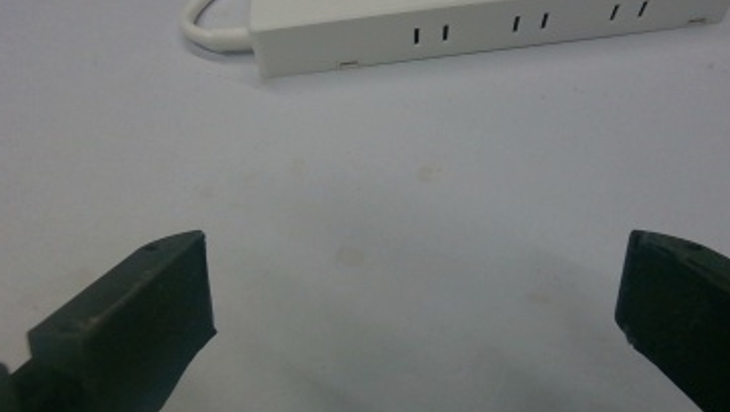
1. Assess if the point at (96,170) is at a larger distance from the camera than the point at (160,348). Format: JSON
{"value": true}
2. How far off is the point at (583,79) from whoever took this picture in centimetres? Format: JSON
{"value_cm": 18.6}
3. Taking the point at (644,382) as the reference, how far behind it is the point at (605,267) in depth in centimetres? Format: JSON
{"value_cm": 2.1}
